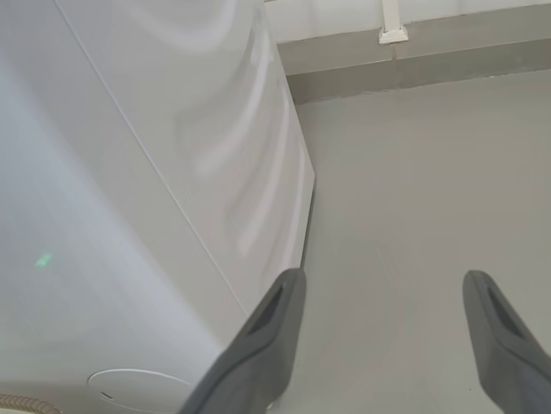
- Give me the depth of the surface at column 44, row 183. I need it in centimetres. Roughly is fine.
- It's roughly 24 centimetres from the lens.
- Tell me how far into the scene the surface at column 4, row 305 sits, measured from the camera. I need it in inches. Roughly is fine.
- Estimated at 14 inches.
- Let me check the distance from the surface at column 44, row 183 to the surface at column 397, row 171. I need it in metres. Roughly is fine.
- About 0.54 metres.
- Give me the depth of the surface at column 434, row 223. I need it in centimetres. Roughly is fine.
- Roughly 56 centimetres.
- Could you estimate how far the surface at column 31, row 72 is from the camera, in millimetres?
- Roughly 215 millimetres.
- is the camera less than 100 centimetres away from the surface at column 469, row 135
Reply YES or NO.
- YES
